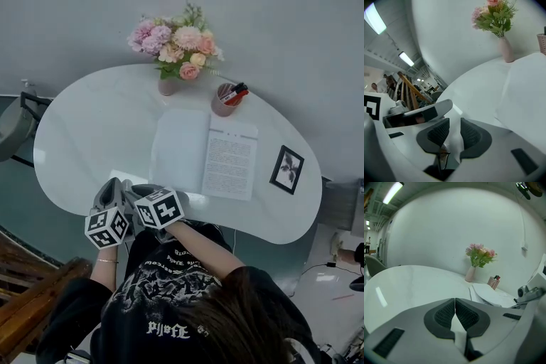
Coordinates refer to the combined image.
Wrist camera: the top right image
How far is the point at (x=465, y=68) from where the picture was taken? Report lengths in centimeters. 70.6 cm.
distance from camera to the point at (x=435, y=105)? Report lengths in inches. 3.9 in.
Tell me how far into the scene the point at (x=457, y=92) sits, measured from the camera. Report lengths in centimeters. 33.2 cm.
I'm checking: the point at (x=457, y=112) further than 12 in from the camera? No.
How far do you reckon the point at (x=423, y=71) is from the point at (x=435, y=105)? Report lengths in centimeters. 437.3 cm.
